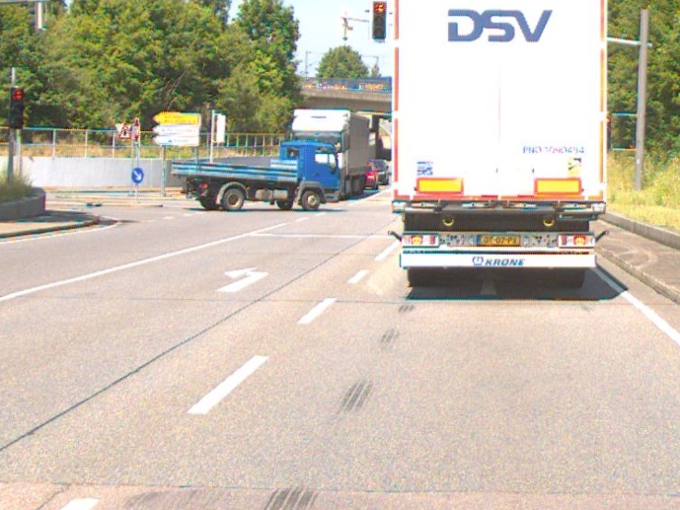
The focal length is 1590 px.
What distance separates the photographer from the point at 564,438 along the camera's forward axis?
905 cm

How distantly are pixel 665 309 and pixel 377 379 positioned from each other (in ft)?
22.0

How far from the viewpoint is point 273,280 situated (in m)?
22.4

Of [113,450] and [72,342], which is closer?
[113,450]

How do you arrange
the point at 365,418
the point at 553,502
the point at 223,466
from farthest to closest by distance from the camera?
the point at 365,418 → the point at 223,466 → the point at 553,502

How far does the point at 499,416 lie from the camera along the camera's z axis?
997cm

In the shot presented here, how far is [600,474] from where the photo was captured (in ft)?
26.4

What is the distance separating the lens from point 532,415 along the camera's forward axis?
9949 mm

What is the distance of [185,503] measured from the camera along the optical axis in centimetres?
732

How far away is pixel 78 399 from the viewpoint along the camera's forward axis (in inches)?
426

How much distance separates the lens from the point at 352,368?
40.6 ft

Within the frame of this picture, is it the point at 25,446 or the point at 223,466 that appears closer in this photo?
the point at 223,466

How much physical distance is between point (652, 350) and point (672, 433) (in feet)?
14.3

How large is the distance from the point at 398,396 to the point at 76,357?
10.6 ft

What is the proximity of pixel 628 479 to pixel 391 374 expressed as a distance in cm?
449

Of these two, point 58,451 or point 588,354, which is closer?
point 58,451

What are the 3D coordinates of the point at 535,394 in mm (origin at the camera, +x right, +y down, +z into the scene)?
(1348, 915, 10983)

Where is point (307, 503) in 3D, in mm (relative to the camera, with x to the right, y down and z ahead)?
(-138, 1075, 7364)

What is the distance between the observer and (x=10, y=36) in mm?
80812

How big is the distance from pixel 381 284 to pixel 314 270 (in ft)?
10.2

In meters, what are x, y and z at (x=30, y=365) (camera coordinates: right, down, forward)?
(-2.33, 0.79, 12.52)

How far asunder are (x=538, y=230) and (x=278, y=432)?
11.8 metres

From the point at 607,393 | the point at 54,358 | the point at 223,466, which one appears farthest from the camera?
the point at 54,358
